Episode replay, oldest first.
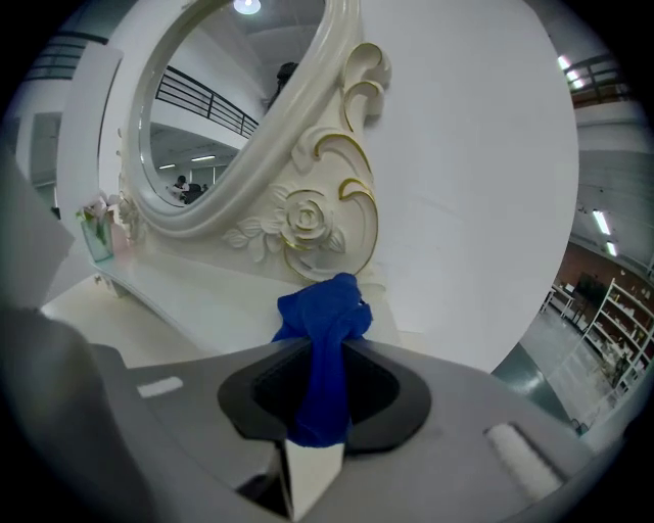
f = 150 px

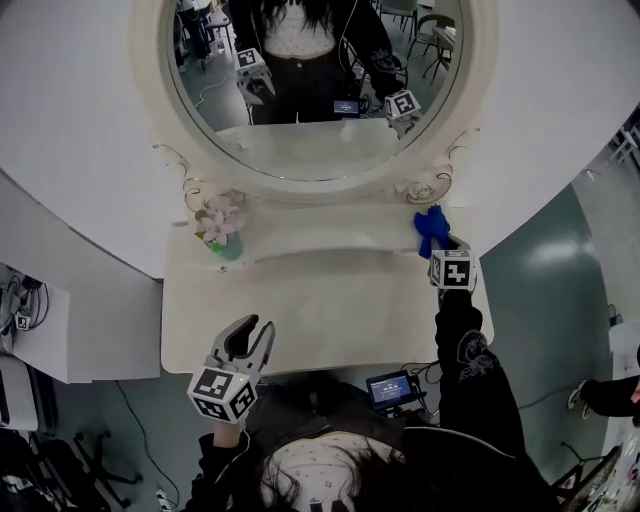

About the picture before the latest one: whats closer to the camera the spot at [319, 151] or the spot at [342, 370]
the spot at [342, 370]
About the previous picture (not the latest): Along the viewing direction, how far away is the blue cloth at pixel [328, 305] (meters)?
approximately 0.112 m
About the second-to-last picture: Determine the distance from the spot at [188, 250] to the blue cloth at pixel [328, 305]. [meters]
approximately 0.278 m
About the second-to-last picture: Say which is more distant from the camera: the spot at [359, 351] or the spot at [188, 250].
the spot at [188, 250]
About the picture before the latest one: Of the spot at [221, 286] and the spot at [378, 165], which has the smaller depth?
the spot at [378, 165]
